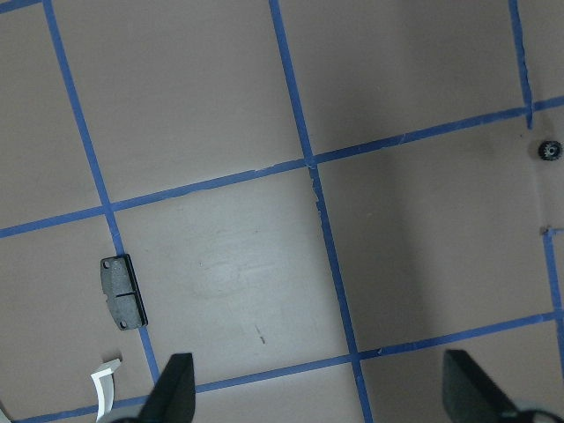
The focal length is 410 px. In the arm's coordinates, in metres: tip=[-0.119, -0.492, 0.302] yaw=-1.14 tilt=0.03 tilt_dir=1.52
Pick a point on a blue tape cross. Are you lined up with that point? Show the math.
Blue tape cross: pixel (81, 118)
Going straight down, the gripper lands at: (305, 236)
Gap right in the image ≈ -0.248 m
Gap up in the image ≈ 0.138 m
Image right, in the arm's axes = (cos(yaw), sin(yaw)) = (cos(-1.14), sin(-1.14)) = (0.418, -0.909)
Image up, in the arm's axes = (-sin(yaw), cos(yaw)) = (0.909, 0.418)
Move = gap right × image right + gap up × image up = -0.248 × (0.418, -0.909) + 0.138 × (0.909, 0.418) = (0.022, 0.283) m
New position = tip + move = (-0.119, -0.492) + (0.022, 0.283) = (-0.097, -0.209) m
Distance to move = √(0.022² + 0.283²) = 0.284 m
Lined up (within 0.02 m)? 0.284 ≥ 0.02, so no
